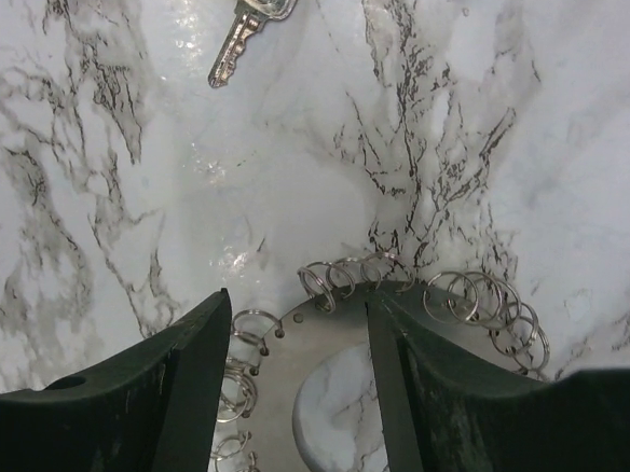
For my depth test, please say which of point (x=97, y=368) and point (x=622, y=86) is the farther object. Looks like point (x=622, y=86).
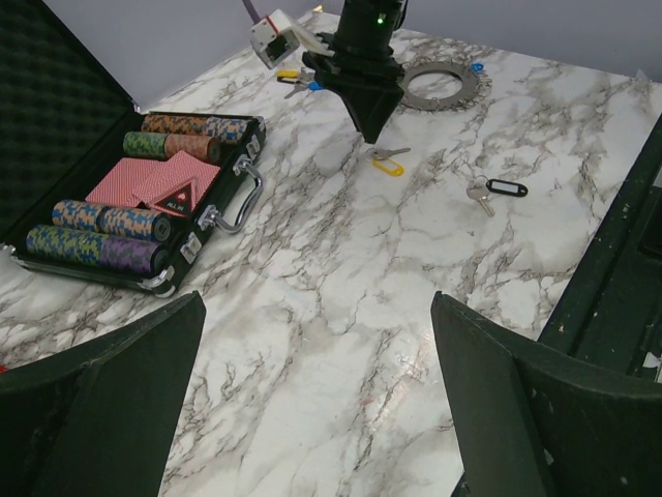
For my depth test, please say which of point (x=174, y=343) and point (x=416, y=341) is the farther object. Looks like point (x=416, y=341).
